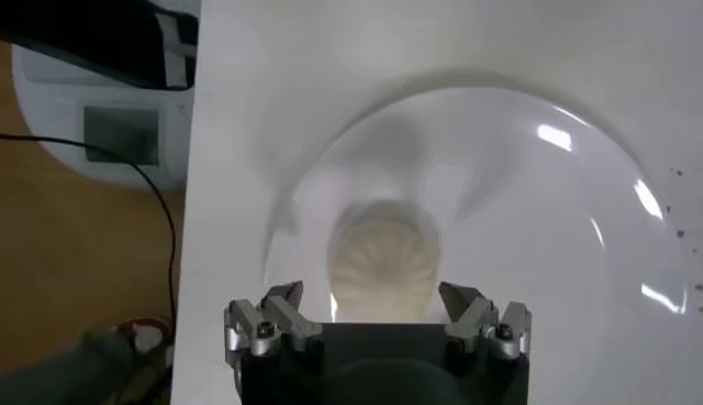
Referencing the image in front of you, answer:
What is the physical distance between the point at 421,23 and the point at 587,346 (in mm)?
291

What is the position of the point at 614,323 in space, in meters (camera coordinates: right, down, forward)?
(0.207, 0.093, 0.289)

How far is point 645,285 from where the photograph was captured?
0.933ft

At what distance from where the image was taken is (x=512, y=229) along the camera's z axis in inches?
11.38

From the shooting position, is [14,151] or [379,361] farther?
[14,151]

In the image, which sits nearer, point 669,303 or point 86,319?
point 669,303

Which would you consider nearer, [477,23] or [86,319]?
[477,23]

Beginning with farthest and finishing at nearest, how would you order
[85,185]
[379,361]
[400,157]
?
[85,185], [400,157], [379,361]

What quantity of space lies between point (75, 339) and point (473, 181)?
1.136 meters

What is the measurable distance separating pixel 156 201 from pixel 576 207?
1053 millimetres

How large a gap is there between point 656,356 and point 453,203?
0.659ft

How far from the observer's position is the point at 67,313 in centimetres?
105.0

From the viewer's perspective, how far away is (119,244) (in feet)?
3.422

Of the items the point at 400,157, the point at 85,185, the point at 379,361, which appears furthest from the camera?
the point at 85,185

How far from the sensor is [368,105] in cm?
29.4

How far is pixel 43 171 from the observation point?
103.8 centimetres

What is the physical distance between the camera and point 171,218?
0.979m

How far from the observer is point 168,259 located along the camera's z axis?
1040 mm

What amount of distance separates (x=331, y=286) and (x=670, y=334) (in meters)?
0.271

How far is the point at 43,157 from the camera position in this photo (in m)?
1.036

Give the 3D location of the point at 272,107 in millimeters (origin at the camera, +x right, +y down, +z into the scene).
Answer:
(-67, -80, 293)

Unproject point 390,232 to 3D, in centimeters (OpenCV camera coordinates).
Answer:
(2.4, 1.8, 25.4)

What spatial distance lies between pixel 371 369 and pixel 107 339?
111.5 centimetres
